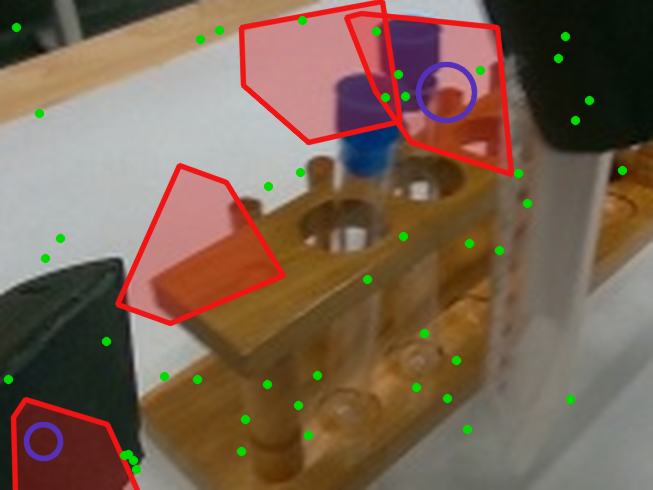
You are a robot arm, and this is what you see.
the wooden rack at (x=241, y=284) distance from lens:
7.2 inches.
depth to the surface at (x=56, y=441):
3.3 inches.
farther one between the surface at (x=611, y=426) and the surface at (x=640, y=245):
The surface at (x=640, y=245).
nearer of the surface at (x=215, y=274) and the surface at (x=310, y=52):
The surface at (x=215, y=274).
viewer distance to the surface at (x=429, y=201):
8.1 inches.
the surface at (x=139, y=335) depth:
11.6 inches.
